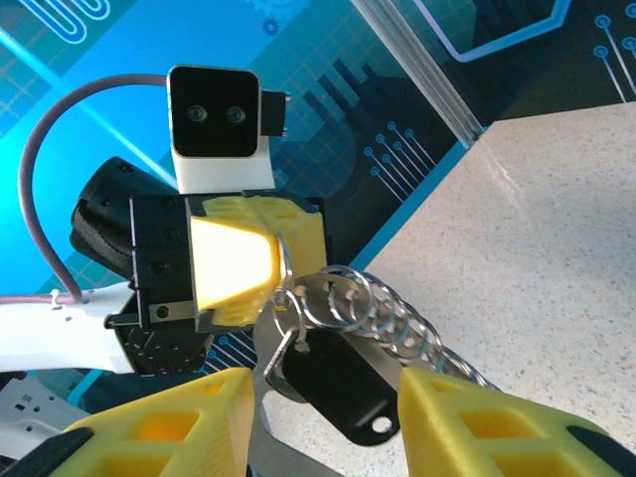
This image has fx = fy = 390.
> Tell me the distance from the camera to pixel (x=426, y=227). Give it in cm.
about 69.5 centimetres
> How much farther from the viewer is pixel (x=345, y=444) than pixel (x=532, y=364) (cm)?
about 10.0 centimetres
> I'd like to know the distance between pixel (x=426, y=227) and pixel (x=261, y=100). Give it in cm.
about 55.0 centimetres
> Which of these is closer to the viewer: pixel (x=261, y=100) or pixel (x=477, y=242)?
pixel (x=261, y=100)
